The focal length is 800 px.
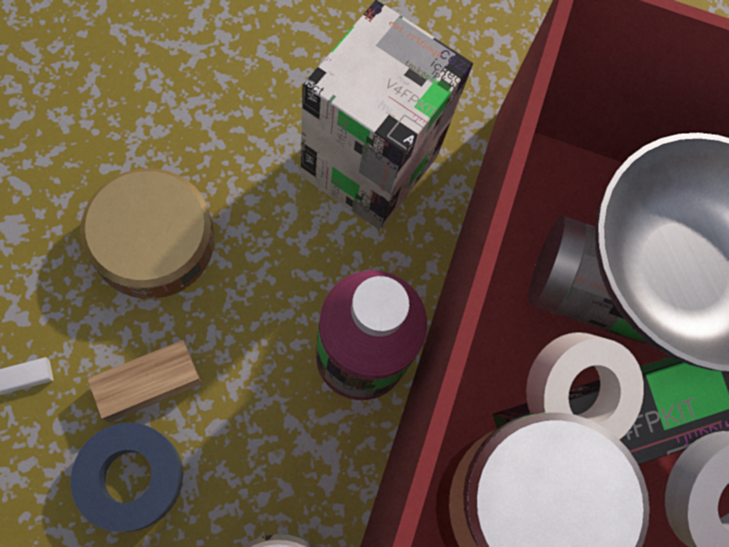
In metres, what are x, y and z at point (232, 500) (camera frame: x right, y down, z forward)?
(-0.084, 0.146, 0.515)

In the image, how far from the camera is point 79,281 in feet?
1.805

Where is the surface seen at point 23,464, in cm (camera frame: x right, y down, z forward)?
(-21.7, 12.1, 51.1)

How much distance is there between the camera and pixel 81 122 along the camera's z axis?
1.923 ft

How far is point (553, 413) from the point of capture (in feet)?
1.272

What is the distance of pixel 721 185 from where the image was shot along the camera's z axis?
48.8cm

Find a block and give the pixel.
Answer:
[144,381]

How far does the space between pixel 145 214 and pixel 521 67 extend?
27.0cm

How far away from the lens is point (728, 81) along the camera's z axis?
491 mm

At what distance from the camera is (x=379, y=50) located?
0.478 m

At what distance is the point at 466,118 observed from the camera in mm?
614

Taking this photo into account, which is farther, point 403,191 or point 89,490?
point 403,191

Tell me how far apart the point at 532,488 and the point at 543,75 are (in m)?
0.216

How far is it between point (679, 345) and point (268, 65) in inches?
14.12

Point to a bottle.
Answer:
(369, 334)

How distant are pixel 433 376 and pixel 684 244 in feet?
0.599

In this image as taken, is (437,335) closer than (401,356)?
No

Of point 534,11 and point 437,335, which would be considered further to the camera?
point 534,11

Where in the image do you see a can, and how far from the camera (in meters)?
[148, 233], 0.528 meters

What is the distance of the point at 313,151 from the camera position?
1.760ft
